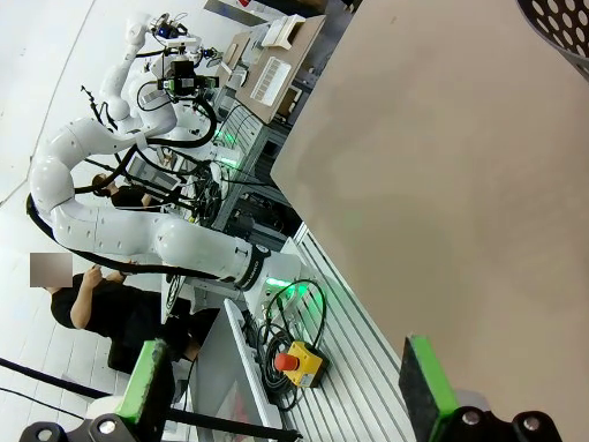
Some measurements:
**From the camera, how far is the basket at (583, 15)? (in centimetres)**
~28.5cm

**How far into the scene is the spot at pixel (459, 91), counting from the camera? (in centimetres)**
~59.6cm

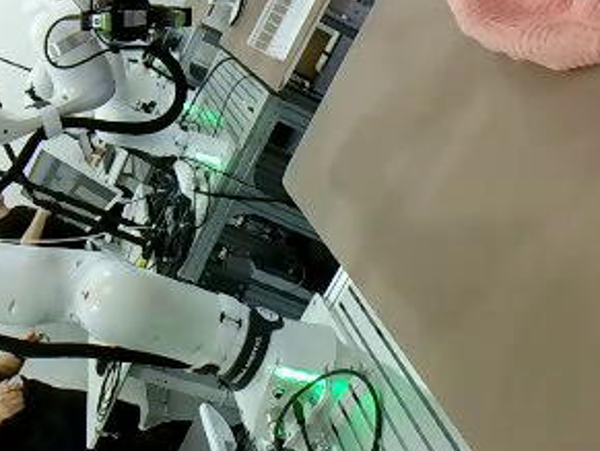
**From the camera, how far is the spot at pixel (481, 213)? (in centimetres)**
~68.6cm

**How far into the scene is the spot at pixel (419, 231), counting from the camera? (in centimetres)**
~77.3cm

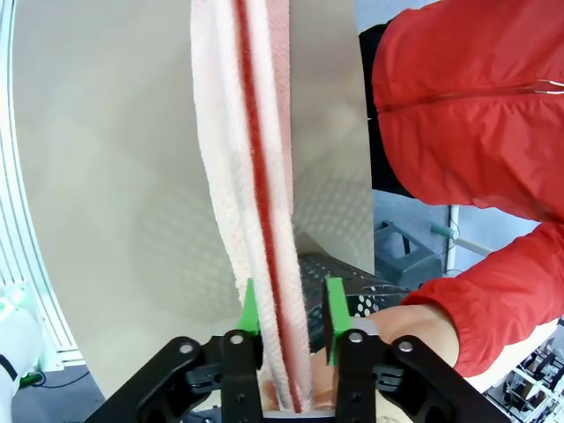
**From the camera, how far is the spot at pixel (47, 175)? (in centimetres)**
~39.9cm

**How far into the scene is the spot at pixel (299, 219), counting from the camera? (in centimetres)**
~54.7cm

